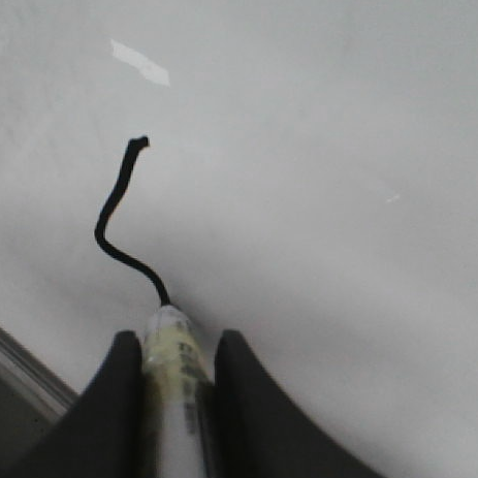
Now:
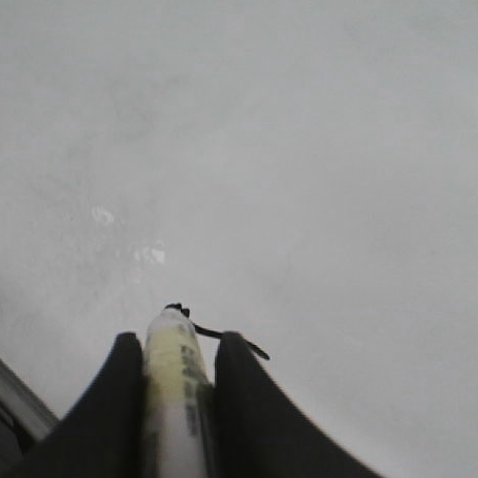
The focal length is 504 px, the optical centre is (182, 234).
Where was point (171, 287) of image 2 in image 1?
[127, 108]
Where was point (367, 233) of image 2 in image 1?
out of view
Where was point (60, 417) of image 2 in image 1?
out of view
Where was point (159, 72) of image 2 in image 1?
out of view
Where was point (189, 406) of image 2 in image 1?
moved
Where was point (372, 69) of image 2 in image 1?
out of view
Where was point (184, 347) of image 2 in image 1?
moved
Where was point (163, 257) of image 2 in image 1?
[106, 53]
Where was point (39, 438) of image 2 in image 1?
out of view
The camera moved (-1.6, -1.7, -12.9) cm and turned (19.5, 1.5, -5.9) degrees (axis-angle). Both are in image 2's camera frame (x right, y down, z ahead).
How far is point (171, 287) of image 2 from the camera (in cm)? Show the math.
In image 1: (127, 108)
Lens distortion: small
With the camera's turn undone = (127, 108) rotated by (-19.5, -1.5, 5.9) degrees = (119, 276)
Shift in x = 119 - 171 = -52 px
Pixels from centre = 119 - 182 = -63 px
Depth = (focal length * move right - pixels from centre * move ahead) / shift = (504 * (-1.6) - (-63) * (-12.9)) / (-52) = (-806.4 - 812.7) / (-52) = -1619.1 / (-52) = 31.1 cm
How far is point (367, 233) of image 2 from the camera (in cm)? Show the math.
In image 1: out of view, so can't triangulate
Depth by eye: about 26.4 cm
